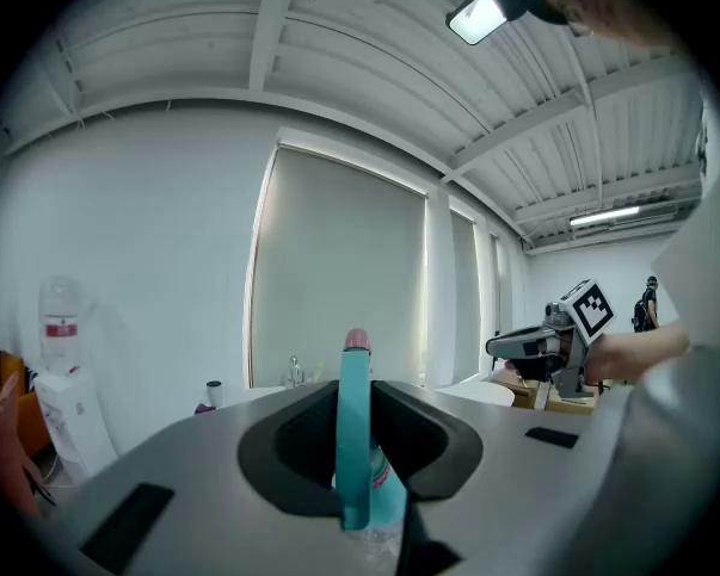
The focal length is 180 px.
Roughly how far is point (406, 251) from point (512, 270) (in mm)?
2485

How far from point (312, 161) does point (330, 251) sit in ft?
2.559

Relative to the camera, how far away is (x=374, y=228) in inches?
58.13

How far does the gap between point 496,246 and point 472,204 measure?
107.7 cm

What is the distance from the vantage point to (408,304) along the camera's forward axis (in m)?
1.566

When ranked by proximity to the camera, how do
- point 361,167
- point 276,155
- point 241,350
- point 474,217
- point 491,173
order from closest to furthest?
point 241,350
point 276,155
point 361,167
point 491,173
point 474,217

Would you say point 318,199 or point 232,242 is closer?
point 232,242

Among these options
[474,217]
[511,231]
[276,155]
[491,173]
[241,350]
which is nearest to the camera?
[241,350]

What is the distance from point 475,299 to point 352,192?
1.936 m

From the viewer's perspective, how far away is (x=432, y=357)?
1560mm

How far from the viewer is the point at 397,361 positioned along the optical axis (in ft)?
4.728

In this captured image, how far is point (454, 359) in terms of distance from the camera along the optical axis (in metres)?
1.752

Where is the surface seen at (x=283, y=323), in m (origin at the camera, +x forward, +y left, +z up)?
(1.064, 0.477, -0.222)

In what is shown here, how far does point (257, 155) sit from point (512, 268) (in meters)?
3.820

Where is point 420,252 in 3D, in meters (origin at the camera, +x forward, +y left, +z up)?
(1.721, -0.604, 0.359)

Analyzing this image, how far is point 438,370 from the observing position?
58.95 inches

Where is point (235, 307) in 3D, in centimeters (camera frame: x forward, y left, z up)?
(83.9, 65.3, -9.7)

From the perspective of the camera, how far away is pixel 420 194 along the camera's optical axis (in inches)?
71.24

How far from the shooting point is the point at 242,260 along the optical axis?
2.883ft

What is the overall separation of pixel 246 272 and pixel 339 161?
1.196 meters

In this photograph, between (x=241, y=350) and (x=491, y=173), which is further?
(x=491, y=173)

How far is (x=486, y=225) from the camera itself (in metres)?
2.204

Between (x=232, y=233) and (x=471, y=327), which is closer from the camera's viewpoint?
(x=232, y=233)
